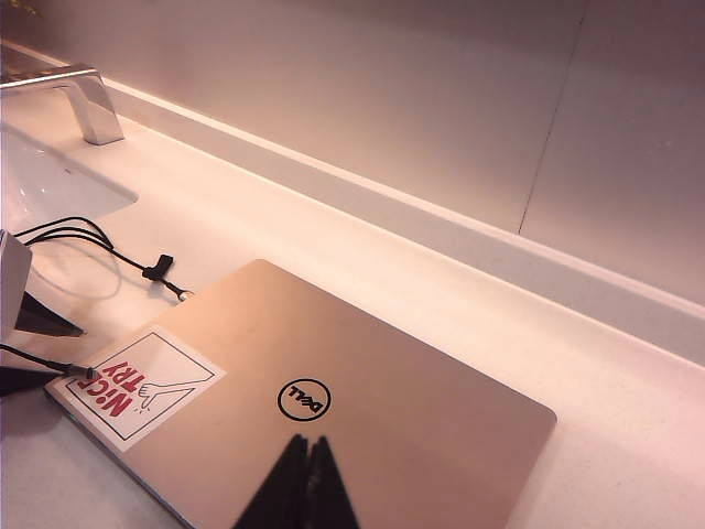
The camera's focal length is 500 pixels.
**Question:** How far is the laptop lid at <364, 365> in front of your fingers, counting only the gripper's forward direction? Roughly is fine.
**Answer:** 0.25m.

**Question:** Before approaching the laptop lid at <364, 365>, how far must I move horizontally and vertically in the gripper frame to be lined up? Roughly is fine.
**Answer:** Right 0.01m, down 0.21m.

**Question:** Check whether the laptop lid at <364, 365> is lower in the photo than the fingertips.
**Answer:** No.

